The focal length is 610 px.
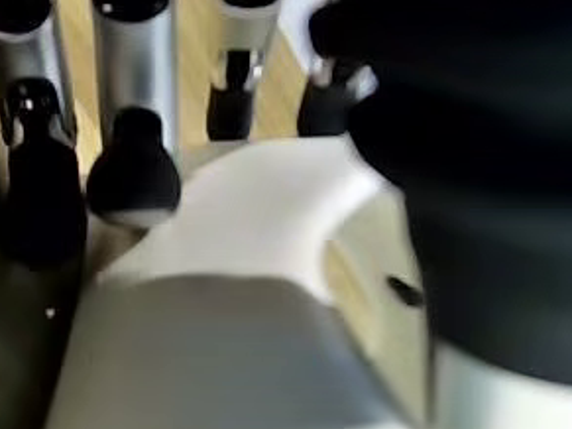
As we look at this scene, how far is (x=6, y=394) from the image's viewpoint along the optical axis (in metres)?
0.123

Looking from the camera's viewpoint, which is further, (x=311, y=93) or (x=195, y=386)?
(x=311, y=93)

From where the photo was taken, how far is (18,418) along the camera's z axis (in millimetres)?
122

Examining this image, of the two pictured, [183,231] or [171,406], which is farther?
[183,231]

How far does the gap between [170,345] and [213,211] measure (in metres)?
0.056

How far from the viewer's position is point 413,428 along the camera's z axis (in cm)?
11.1

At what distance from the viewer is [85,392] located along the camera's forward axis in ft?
0.367

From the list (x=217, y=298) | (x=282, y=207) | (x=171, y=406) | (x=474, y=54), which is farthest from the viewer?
(x=282, y=207)

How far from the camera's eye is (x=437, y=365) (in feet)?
0.262

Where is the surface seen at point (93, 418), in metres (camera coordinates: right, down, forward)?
(-0.035, 0.037, 0.106)

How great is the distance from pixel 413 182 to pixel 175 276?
0.287 ft

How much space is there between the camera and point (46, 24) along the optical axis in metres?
0.124

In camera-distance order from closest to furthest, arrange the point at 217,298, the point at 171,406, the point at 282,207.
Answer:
the point at 171,406 → the point at 217,298 → the point at 282,207

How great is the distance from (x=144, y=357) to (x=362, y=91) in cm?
13.9

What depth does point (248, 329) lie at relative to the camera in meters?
0.128

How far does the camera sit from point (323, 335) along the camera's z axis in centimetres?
12.8

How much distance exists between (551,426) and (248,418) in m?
0.050

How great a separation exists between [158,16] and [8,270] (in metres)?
0.074

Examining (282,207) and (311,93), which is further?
(311,93)

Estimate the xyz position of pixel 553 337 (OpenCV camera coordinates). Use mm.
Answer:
(30, 14, 71)

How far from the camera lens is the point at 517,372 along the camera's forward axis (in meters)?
0.077

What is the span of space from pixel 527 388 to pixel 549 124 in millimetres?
38

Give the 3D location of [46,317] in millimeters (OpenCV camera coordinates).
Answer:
(-61, 27, 152)
